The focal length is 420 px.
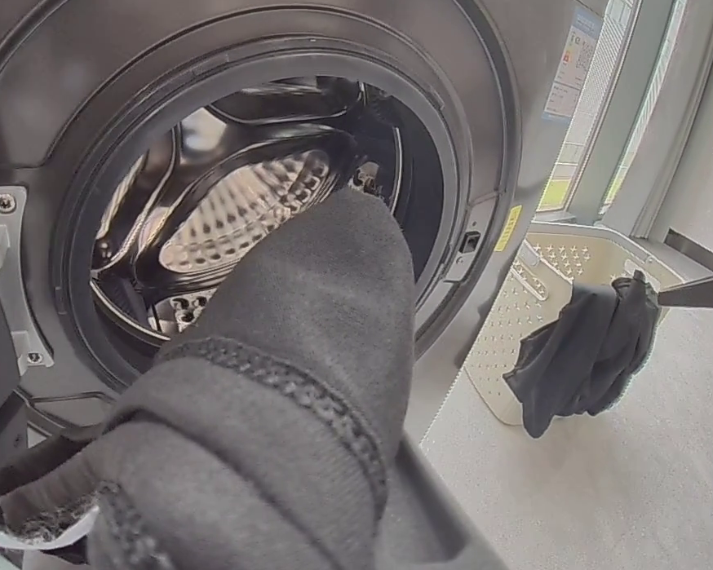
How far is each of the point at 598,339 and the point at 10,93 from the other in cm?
78.0

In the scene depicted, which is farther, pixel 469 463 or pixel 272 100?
pixel 469 463

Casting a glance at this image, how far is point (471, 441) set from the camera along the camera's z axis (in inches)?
31.77

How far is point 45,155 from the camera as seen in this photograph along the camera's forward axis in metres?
0.173

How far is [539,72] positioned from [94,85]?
0.339m

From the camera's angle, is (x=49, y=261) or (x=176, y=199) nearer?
(x=49, y=261)

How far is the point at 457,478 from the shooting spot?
734 mm

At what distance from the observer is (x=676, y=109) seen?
1629 mm

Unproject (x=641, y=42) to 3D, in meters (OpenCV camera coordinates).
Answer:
(1.318, -1.009, 1.490)

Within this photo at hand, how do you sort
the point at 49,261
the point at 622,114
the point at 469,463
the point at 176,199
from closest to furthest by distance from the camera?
the point at 49,261 < the point at 176,199 < the point at 469,463 < the point at 622,114

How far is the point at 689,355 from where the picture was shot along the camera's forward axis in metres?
1.218

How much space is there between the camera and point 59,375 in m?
0.255

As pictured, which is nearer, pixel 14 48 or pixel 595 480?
pixel 14 48

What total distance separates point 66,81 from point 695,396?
147.3 cm

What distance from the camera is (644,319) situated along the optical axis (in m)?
0.688

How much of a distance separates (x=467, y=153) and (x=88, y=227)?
28.9 centimetres

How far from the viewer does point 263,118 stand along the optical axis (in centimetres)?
51.9

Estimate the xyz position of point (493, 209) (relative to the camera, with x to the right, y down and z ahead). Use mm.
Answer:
(137, -70, 407)

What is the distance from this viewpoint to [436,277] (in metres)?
0.423

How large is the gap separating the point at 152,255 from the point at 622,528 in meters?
0.923

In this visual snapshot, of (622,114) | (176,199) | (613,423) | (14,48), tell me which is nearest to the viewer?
(14,48)

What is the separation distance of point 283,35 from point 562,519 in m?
0.844

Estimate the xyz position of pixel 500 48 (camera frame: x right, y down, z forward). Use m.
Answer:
(0.113, -0.174, 0.280)
